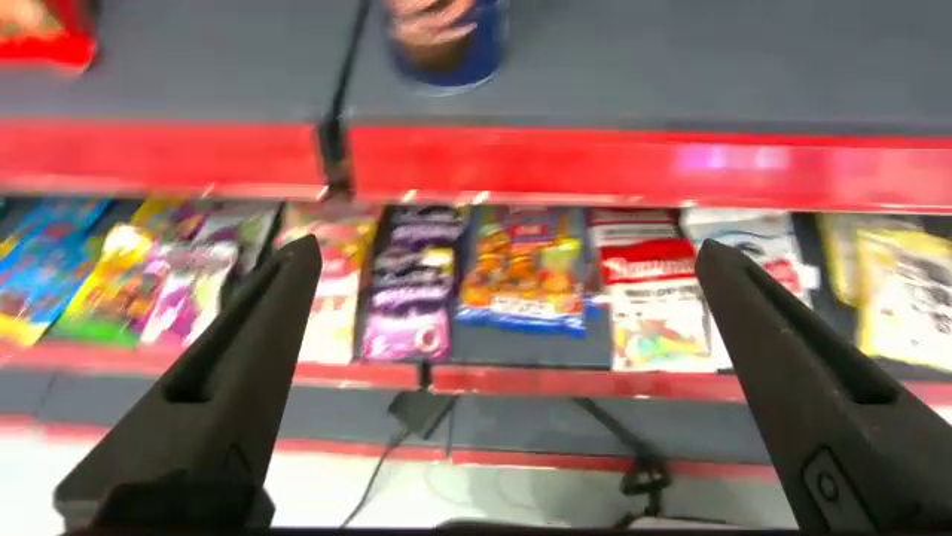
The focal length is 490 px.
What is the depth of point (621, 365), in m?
0.598
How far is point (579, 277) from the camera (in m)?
0.624
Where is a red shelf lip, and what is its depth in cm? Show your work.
Pixel: (421, 163)
Endpoints: (649, 205), (650, 133)
Size in pixels = sqrt((650 - 649)**2 + (205 - 133)**2) = 72 px
Actual size ~ 3.7 cm
Distance from the camera = focal length * actual size / size in pixels = 490 * 3.7 / 72 = 25.2 cm
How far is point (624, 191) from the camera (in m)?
0.259
